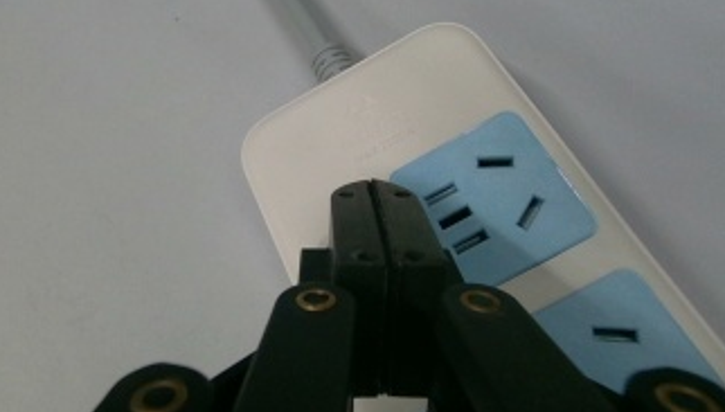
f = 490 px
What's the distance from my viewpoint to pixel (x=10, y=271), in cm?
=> 16.5 cm
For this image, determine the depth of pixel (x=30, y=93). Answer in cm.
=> 18.9 cm
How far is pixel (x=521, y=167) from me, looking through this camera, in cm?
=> 11.1 cm
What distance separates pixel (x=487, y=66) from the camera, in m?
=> 0.120 m
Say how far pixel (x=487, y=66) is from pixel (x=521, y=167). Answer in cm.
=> 2.7 cm
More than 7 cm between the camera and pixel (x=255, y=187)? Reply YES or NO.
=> YES
